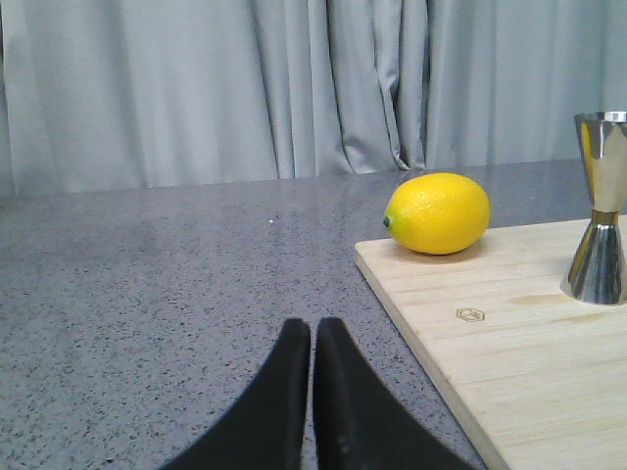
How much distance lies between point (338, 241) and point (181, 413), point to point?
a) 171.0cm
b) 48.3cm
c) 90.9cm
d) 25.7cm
d

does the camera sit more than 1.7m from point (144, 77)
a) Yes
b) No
b

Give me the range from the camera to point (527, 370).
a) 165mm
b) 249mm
b

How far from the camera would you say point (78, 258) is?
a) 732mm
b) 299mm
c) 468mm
c

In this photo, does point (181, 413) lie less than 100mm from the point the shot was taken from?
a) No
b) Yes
a

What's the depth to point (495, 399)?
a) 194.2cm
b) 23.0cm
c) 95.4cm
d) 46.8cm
b

